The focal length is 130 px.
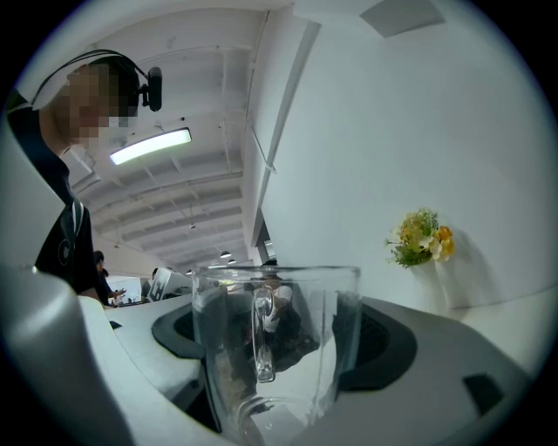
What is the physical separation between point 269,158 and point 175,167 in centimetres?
230.9

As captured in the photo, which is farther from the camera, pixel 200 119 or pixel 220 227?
pixel 220 227

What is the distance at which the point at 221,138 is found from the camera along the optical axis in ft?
6.73

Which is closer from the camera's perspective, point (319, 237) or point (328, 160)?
point (328, 160)

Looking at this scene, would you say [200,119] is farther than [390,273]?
Yes

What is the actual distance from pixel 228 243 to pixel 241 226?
4.327 ft

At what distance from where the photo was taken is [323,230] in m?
0.82

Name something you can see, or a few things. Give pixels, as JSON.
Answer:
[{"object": "cup", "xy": [287, 348]}]

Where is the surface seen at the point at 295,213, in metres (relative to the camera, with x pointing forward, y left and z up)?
(1.142, -0.137, 0.095)

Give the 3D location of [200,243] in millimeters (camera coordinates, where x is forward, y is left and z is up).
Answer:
(5363, 3514, -842)

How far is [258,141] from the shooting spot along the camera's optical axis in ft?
4.67

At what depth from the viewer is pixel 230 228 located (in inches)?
214.50

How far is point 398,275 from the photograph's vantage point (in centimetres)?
39.1

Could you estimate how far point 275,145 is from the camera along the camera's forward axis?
3.687ft

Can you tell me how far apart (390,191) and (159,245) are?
668.7 centimetres

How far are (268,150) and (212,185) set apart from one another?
262.9 centimetres

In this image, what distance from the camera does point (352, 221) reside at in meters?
0.58

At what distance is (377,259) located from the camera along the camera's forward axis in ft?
1.57
